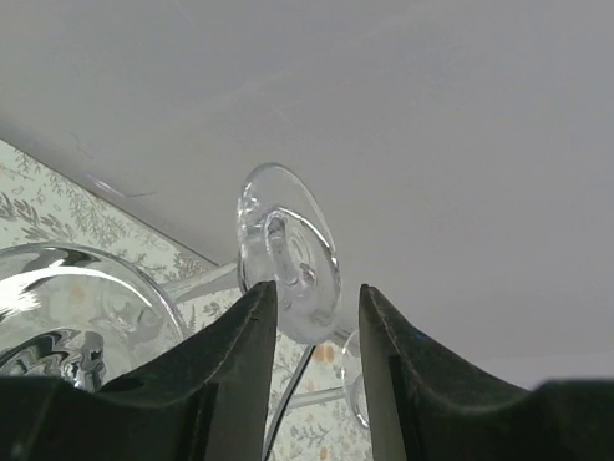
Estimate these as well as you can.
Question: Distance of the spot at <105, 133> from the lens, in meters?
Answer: The spot at <105, 133> sits about 0.461 m away.

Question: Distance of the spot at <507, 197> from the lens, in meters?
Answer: The spot at <507, 197> sits about 0.502 m away.

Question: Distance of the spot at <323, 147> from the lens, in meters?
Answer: The spot at <323, 147> sits about 0.459 m away.

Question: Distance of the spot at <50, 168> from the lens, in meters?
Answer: The spot at <50, 168> sits about 0.489 m away.

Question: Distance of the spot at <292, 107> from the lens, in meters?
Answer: The spot at <292, 107> sits about 0.415 m away.

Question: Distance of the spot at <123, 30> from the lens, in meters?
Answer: The spot at <123, 30> sits about 0.358 m away.

